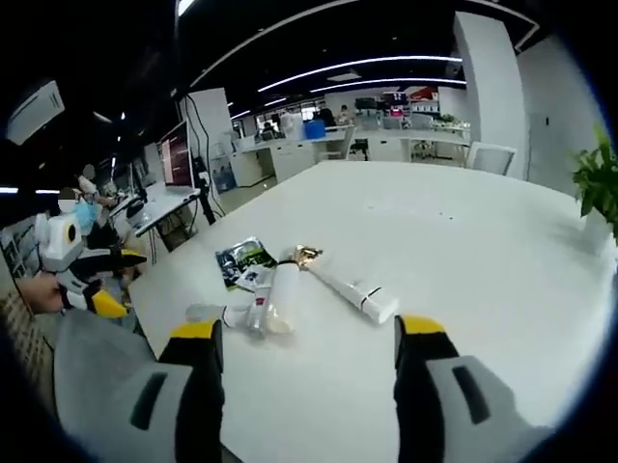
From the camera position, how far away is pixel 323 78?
14.888 feet

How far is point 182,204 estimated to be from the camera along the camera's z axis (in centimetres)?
54.6

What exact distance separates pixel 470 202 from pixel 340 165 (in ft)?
2.370

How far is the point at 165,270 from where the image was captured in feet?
1.488

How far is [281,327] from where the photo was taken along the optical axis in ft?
0.820

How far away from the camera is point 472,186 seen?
1.870 feet

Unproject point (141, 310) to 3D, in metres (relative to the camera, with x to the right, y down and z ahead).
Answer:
(-0.384, 0.185, 0.324)

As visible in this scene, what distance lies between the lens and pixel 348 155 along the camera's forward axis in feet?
6.518

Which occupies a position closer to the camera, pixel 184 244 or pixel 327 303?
pixel 327 303

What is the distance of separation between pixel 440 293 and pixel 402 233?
0.604 ft

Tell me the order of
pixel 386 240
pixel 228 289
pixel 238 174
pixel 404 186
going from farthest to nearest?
pixel 238 174, pixel 404 186, pixel 386 240, pixel 228 289

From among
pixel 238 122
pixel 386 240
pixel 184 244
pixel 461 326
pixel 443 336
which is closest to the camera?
pixel 443 336

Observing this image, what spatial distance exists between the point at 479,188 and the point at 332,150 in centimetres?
248.3

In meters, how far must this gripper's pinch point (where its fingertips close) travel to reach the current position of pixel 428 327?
0.070

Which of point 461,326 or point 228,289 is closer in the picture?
point 461,326

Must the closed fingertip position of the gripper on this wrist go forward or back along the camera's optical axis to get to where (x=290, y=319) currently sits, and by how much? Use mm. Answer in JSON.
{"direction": "forward", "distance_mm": 125}

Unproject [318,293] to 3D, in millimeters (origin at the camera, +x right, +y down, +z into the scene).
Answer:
(17, 104, 321)

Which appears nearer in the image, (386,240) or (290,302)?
(290,302)

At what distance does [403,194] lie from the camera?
0.596 metres

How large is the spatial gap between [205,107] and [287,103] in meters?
2.376

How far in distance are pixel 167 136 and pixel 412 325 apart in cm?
91.8

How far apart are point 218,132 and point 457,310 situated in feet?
16.453

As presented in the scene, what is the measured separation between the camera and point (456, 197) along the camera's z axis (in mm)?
516

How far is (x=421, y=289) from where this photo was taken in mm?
277

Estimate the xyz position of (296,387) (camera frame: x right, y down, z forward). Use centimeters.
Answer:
(-1.3, 18.6, 18.7)

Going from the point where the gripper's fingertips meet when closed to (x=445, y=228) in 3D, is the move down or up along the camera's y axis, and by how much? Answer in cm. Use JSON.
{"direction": "up", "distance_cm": 6.0}

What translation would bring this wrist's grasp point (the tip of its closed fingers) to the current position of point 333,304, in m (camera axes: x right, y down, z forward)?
(0.029, 0.059, 0.168)
